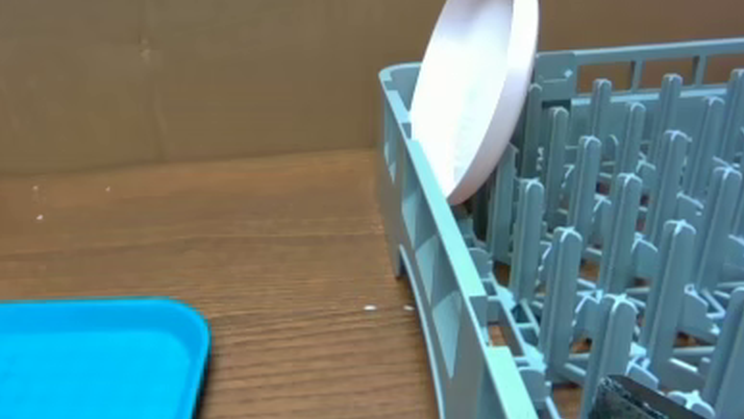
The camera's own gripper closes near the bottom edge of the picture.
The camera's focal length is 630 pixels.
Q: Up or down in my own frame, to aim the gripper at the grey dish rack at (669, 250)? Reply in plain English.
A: For pointing at the grey dish rack at (669, 250), the required vertical shift in the end effector's frame is down.
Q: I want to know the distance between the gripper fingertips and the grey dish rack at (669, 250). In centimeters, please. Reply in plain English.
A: Straight-line range from the fingertips to the grey dish rack at (669, 250): 25.4 cm.
